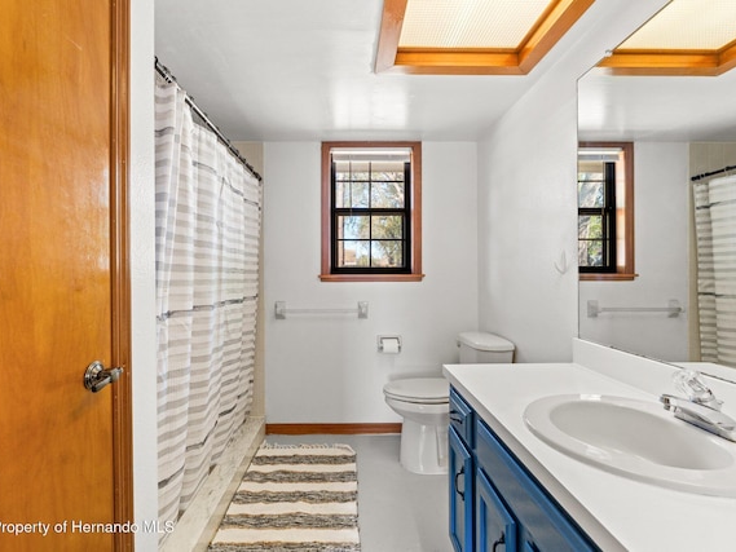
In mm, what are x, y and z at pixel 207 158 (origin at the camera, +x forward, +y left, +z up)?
(1668, 703, 515)

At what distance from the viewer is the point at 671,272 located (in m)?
1.20

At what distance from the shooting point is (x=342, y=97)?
2086 millimetres

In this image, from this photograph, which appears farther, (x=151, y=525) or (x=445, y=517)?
(x=445, y=517)

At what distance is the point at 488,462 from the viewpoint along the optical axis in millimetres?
1118

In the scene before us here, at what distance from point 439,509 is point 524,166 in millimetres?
1804

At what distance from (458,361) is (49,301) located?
2446mm

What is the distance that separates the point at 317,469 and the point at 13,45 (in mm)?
2232

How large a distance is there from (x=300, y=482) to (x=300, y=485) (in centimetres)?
3

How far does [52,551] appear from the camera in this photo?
2.34 ft

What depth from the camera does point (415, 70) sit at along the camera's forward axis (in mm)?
1781

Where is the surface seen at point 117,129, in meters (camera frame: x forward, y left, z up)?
(0.91, 0.60, 0.35)

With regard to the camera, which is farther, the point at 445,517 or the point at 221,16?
the point at 445,517

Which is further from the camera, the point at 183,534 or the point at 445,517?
the point at 445,517

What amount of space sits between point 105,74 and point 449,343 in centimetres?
246

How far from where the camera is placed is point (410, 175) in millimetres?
2862

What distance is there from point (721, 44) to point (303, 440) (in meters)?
2.77

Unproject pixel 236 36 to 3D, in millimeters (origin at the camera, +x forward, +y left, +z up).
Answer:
(1542, 534, 965)

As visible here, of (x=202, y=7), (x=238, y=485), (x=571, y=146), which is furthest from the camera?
(x=238, y=485)

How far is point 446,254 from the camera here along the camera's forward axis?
2.83 m

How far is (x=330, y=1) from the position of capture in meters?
1.35

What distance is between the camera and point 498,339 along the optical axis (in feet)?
7.73

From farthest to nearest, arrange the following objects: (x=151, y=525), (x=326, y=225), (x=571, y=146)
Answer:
1. (x=326, y=225)
2. (x=571, y=146)
3. (x=151, y=525)
